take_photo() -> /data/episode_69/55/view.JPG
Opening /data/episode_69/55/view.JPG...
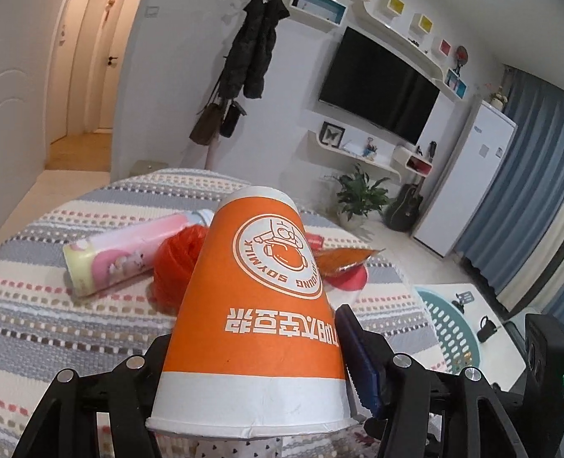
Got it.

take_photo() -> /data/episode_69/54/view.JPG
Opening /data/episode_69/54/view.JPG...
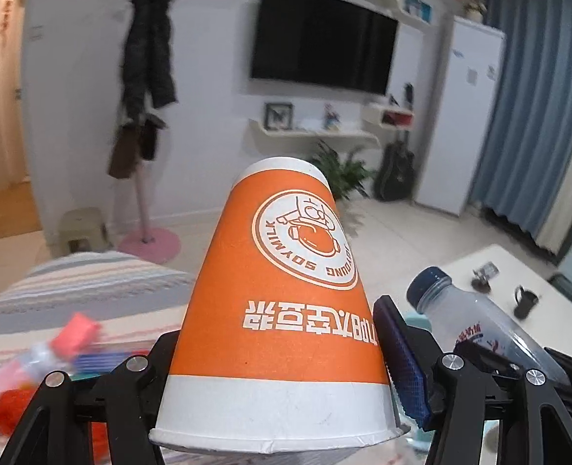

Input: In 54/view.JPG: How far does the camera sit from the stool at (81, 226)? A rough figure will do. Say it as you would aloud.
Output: one hundred twenty-seven centimetres
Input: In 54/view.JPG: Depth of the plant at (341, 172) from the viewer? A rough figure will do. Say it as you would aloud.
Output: one hundred eighty-six centimetres
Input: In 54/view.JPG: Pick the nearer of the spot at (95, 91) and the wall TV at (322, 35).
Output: the spot at (95, 91)
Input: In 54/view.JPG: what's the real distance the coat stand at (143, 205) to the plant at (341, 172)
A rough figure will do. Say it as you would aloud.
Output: one hundred twenty centimetres
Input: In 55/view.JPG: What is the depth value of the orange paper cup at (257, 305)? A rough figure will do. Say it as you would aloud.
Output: eight centimetres
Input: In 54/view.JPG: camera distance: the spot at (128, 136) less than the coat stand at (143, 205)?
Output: yep
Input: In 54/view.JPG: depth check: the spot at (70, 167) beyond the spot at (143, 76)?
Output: yep
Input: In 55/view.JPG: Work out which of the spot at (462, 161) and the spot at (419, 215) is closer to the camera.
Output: the spot at (462, 161)
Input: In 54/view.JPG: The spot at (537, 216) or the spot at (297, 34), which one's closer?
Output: the spot at (297, 34)
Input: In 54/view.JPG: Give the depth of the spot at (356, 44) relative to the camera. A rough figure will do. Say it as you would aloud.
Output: one hundred sixty-nine centimetres
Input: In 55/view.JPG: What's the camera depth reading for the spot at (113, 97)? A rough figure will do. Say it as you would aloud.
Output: two hundred thirty-three centimetres
